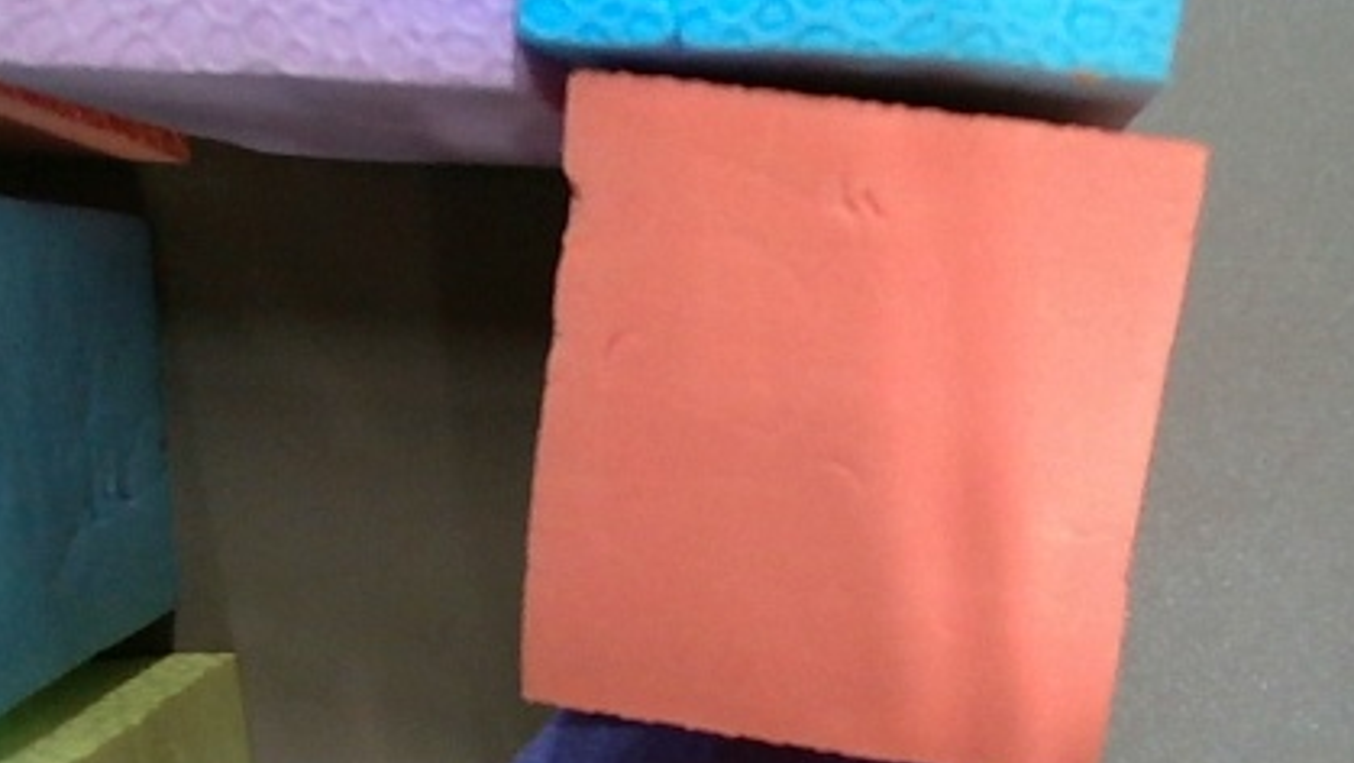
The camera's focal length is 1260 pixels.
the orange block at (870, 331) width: 2.2 inches.
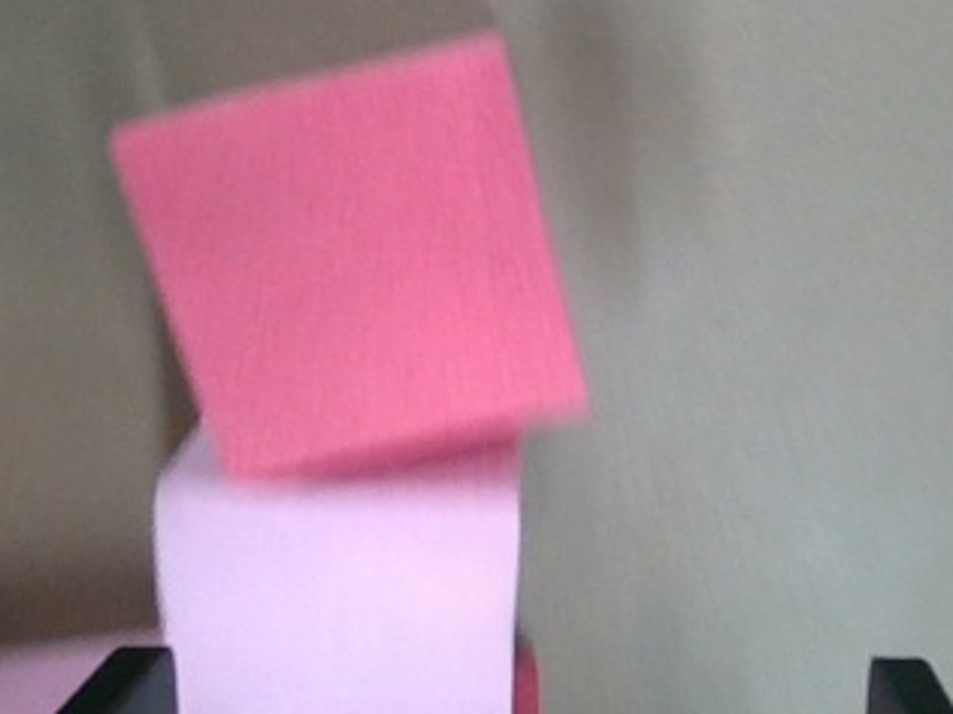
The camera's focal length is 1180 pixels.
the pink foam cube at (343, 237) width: 2.3 inches.
